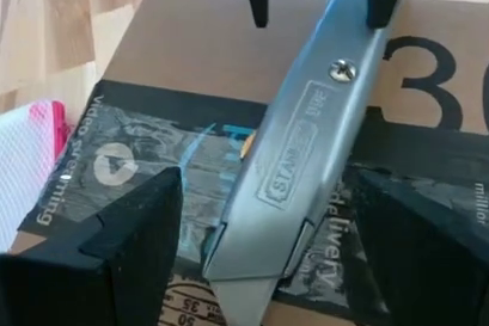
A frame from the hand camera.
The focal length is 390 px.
Relative to the gripper, how far over to the left or right is the silver utility knife at (295, 160) (mm)? 14 millimetres right.
Quick check: fingertips to the silver utility knife at (295, 160), along the approach axis, how far (mm)? 20 millimetres.
